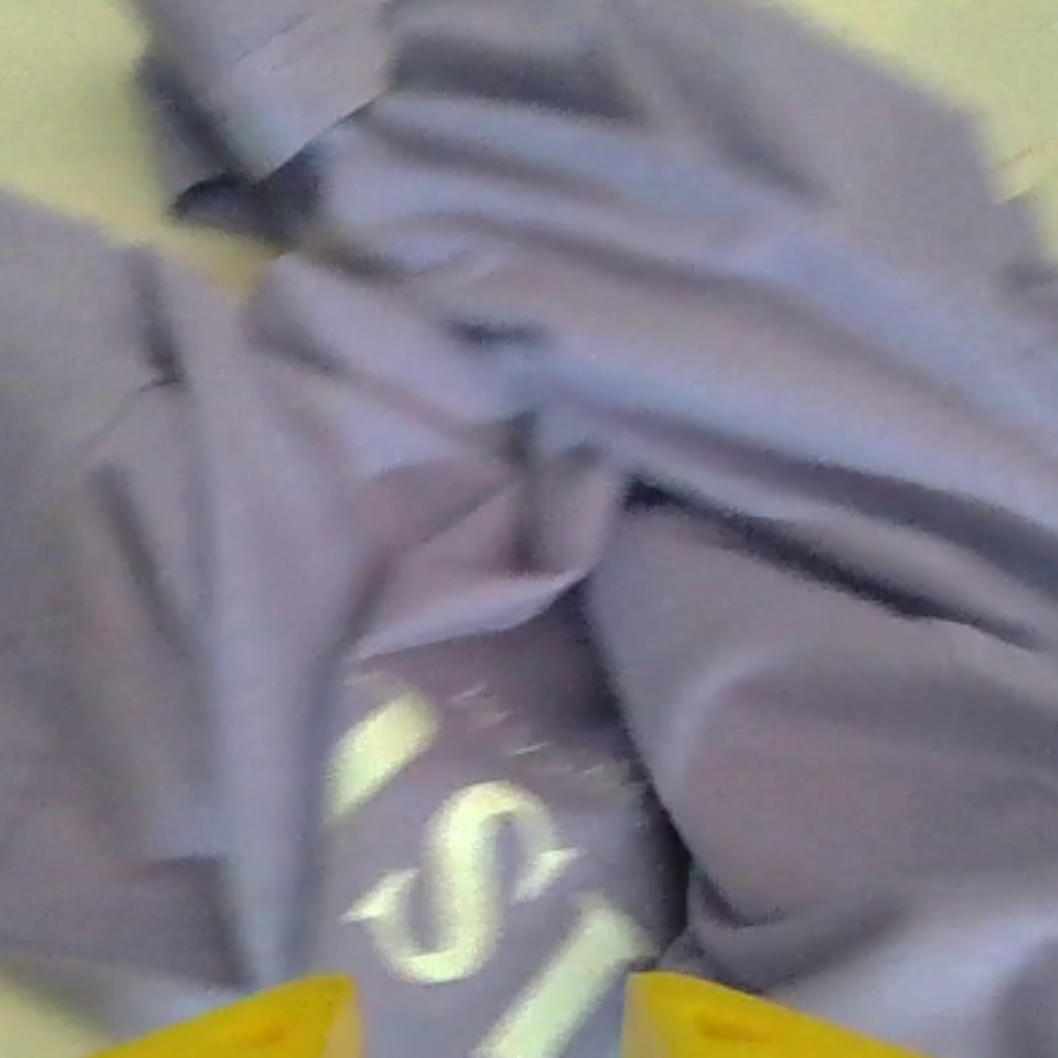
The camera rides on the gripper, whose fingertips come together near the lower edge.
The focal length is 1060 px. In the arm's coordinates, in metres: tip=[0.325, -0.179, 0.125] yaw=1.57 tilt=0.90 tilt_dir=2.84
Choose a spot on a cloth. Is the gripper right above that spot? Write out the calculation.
Cloth: at (394, 512)
Going straight down, the gripper lands at: (282, 1056)
Gap right in the image ~ 0.008 m
Gap up in the image ~ 0.090 m
Image right, in the arm's axes = (cos(yaw), sin(yaw)) = (cos(1.57), sin(1.57)) = (0.001, 1.000)
Image up, in the arm's axes = (-sin(yaw), cos(yaw)) = (-1.000, 0.001)
Move = gap right * image right + gap up * image up = 0.008 * (0.001, 1.000) + 0.090 * (-1.000, 0.001) = (-0.090, 0.008) m
Target = tip + move = (0.325, -0.179) + (-0.090, 0.008) = (0.235, -0.171) m
Distance to move = sqrt((-0.090)**2 + 0.008**2) = 0.090 m
Lined up (within 0.02 m)? 0.090 >= 0.02, so no
